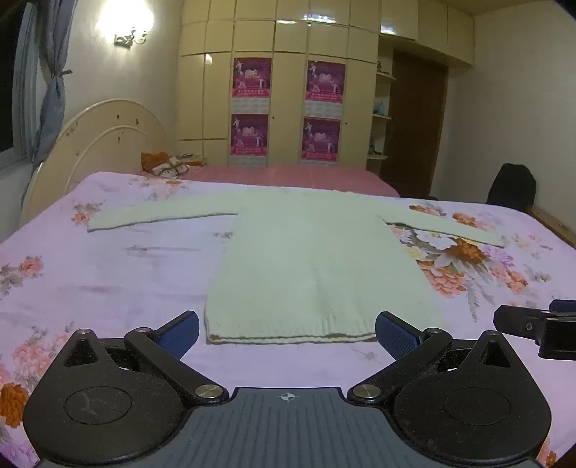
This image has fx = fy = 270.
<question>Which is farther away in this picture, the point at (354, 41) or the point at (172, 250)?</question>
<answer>In this photo, of the point at (354, 41) and the point at (172, 250), the more distant one is the point at (354, 41).</answer>
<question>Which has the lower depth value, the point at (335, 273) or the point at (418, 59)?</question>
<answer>From the camera's viewpoint, the closer of the point at (335, 273) and the point at (418, 59) is the point at (335, 273).</answer>
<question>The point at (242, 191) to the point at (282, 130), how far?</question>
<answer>In the real scene, the point at (242, 191) and the point at (282, 130) are separated by 2.23 m, point to point.</answer>
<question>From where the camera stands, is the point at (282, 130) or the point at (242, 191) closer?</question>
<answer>For the point at (282, 130) versus the point at (242, 191), closer to the camera is the point at (242, 191).</answer>
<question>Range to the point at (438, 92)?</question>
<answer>From the viewpoint of this photo, the point at (438, 92) is 2.87 m away.</answer>
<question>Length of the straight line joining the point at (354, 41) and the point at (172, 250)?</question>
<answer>The vector from the point at (354, 41) to the point at (172, 250) has a length of 2.94 m.</answer>
